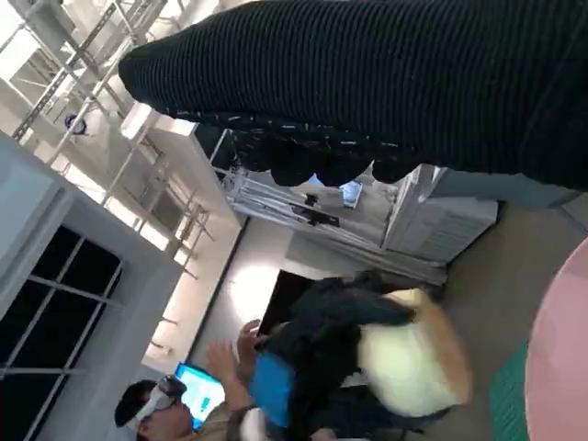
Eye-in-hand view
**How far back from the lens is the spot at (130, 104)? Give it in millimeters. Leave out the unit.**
2847

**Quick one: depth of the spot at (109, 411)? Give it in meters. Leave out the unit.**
3.007

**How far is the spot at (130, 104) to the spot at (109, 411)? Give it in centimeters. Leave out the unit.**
247.8

